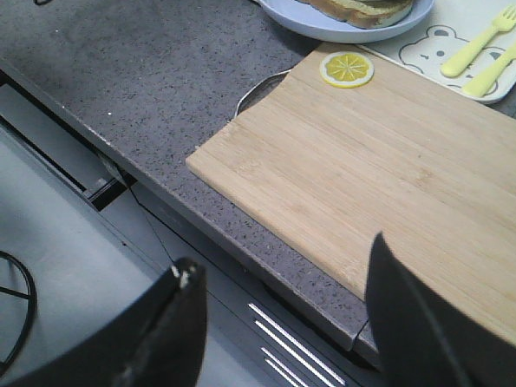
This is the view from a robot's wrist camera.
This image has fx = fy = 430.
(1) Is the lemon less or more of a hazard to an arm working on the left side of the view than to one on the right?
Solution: less
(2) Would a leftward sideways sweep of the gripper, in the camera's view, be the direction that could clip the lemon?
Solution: no
